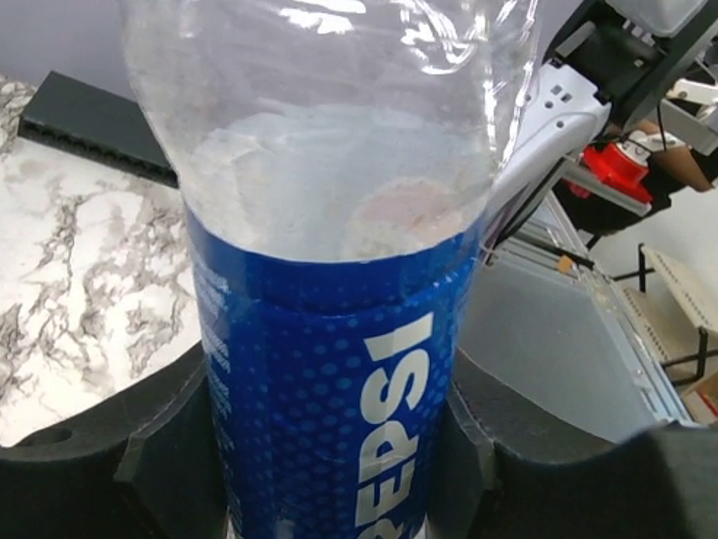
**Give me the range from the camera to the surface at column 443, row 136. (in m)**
approximately 0.075 m

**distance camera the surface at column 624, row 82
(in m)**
approximately 0.429 m

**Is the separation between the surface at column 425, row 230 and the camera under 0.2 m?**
yes

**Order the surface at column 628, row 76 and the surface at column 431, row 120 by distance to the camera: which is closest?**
the surface at column 431, row 120

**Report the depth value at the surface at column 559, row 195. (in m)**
approximately 1.432 m

